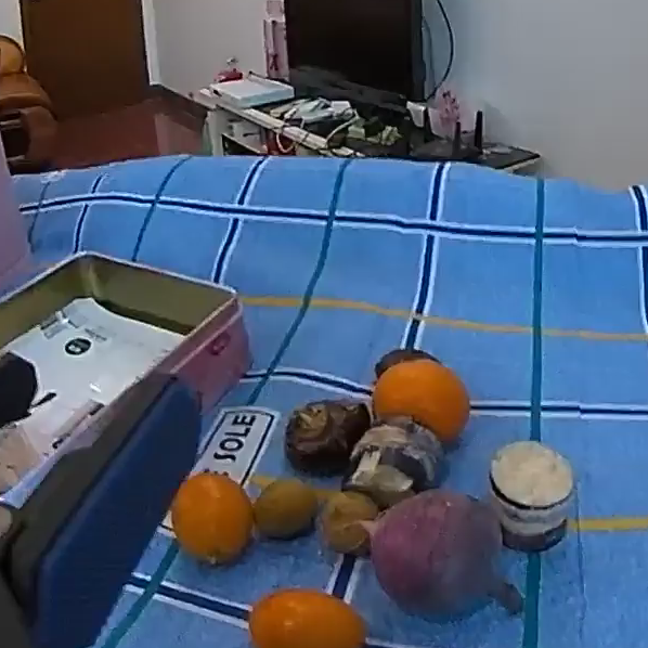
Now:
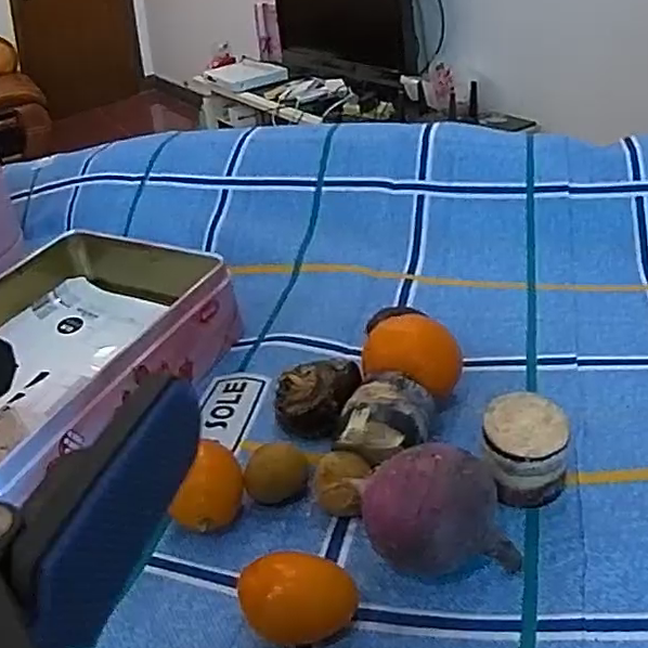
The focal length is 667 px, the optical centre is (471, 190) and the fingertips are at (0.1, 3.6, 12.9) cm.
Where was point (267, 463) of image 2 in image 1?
[277, 499]
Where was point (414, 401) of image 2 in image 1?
[423, 446]
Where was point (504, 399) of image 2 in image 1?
[512, 448]
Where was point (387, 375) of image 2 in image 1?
[397, 419]
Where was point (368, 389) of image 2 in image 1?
[379, 432]
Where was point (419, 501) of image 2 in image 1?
[430, 546]
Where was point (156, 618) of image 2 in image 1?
[165, 646]
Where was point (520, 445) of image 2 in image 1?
[526, 494]
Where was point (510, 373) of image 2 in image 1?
[516, 418]
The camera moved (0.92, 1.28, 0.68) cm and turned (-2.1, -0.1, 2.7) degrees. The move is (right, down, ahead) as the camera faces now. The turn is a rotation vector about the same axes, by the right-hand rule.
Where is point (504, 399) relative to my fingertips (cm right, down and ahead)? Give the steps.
Same point in image 1: (512, 448)
Lens distortion: too large to triangulate
Estimated depth ≈ 26.6 cm
Right of the camera ≈ 1.4 cm
Down from the camera ≈ 8.6 cm
Offset = (right, down, depth) - fingertips = (1.4, 8.6, 26.6) - (0.1, 3.6, 12.9) = (1.3, 5.0, 13.7) cm
Would closing now pinch that exact spot? no
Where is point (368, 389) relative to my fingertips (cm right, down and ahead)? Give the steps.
Same point in image 1: (379, 432)
Lens distortion: large, but it mostly cancels out here
With the camera's turn undone = (379, 432) rotated by (2.1, 0.1, -2.7) degrees = (392, 409)
Shift in x = 392 - 368 = 24 px
Pixels from centre = 392 - 471 = -79 px
Depth = (focal length · move right - pixels from centre · move ahead) / shift = (667 · 0.92 - (-79) · 0.68) / 24 = (613.64 - (-53.72)) / 24 = 667.36 / 24 = 27.8 cm
Right of the camera ≈ -4.4 cm
Down from the camera ≈ 8.6 cm
Offset = (right, down, depth) - fingertips = (-4.4, 8.6, 27.8) - (0.1, 3.6, 12.9) = (-4.5, 5.0, 14.9) cm
Would closing now pinch that exact spot? no
